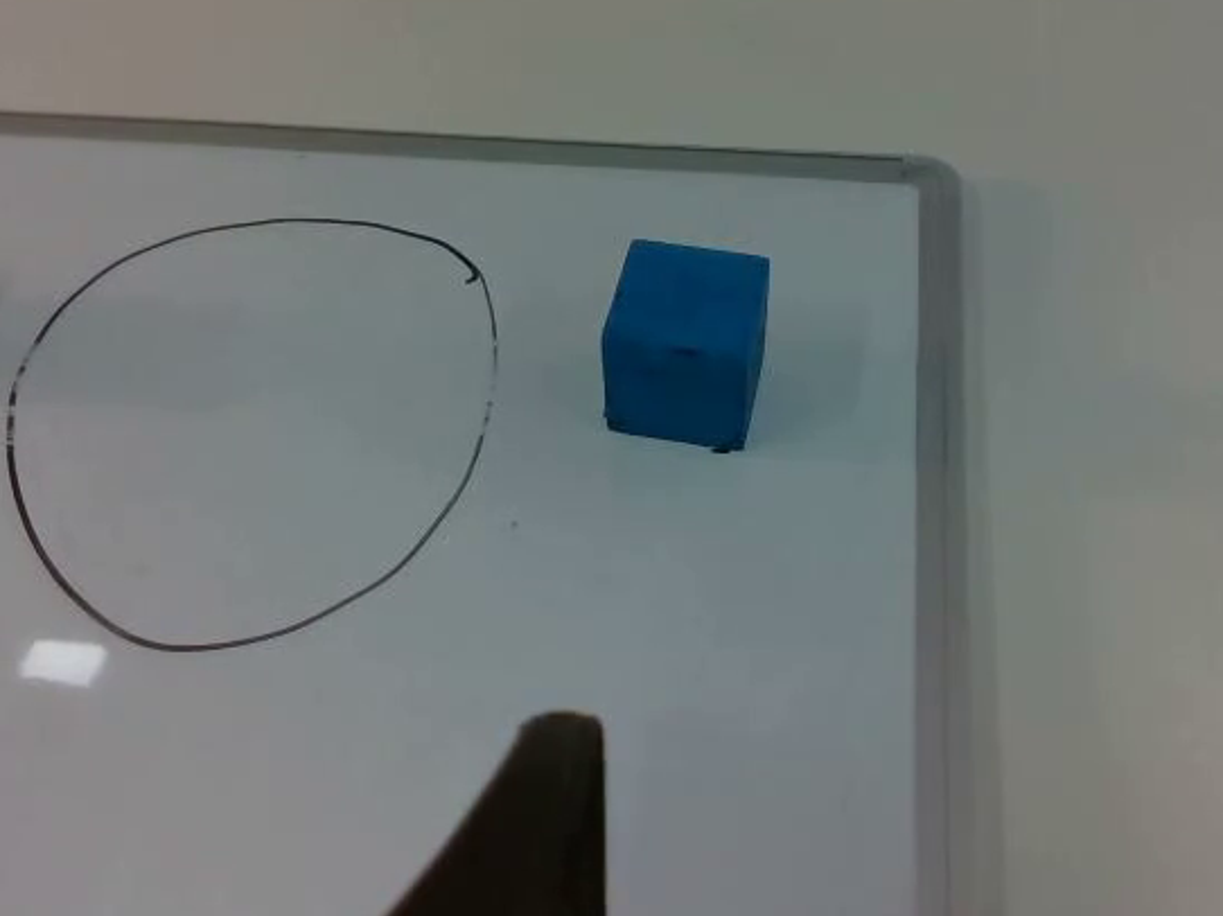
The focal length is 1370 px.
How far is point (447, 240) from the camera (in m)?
0.56
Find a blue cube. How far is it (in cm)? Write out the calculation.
Pixel: (687, 341)
Opposite edges: (669, 441), (697, 246)
Apparent span = sqrt((697 - 669)**2 + (441 - 246)**2) = 197 px
True span ~ 6.8 cm
Depth = focal length * true span / apparent span = 1370 * 6.8 / 197 = 47.3 cm
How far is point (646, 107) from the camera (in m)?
0.62
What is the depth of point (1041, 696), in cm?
41.7
